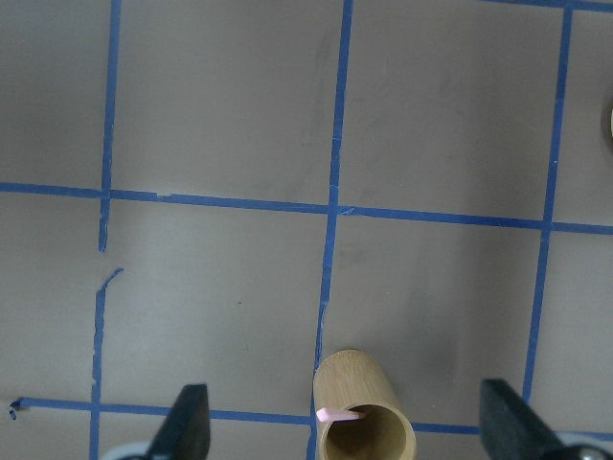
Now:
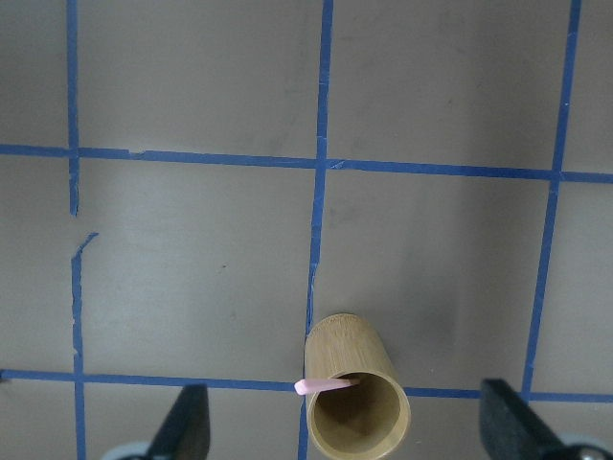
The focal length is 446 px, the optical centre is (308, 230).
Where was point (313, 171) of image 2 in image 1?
[325, 216]
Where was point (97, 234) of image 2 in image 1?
[122, 269]
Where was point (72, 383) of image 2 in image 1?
[88, 413]
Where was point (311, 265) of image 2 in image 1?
[321, 304]
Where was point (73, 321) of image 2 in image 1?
[94, 352]
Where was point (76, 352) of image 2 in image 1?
[94, 382]
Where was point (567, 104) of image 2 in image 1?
[555, 162]
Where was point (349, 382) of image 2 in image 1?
[357, 415]
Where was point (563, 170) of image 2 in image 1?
[553, 220]
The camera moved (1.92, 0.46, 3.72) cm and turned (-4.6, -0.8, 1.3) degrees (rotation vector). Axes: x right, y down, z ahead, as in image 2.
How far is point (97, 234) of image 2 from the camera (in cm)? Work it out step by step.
Match in image 1: (122, 269)
Lens distortion: small
Without the rotation = (122, 269) rotated by (4.6, 0.8, -1.3) degrees = (131, 237)
Shift in x = 131 - 97 = 34 px
Pixels from centre = 131 - 308 = -177 px
Depth = (focal length * move right - pixels from centre * move ahead) / shift = (446 * 1.92 - (-177) * 3.72) / 34 = (856.32 - (-658.44)) / 34 = 1514.76 / 34 = 44.6 cm
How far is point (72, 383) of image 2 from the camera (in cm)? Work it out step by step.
Match in image 1: (88, 413)
Lens distortion: small
Without the rotation = (88, 413) rotated by (4.6, 0.8, -1.3) degrees = (106, 376)
Shift in x = 106 - 72 = 34 px
Pixels from centre = 106 - 308 = -202 px
Depth = (focal length * move right - pixels from centre * move ahead) / shift = (446 * 1.92 - (-202) * 3.72) / 34 = (856.32 - (-751.44)) / 34 = 1607.76 / 34 = 47.3 cm
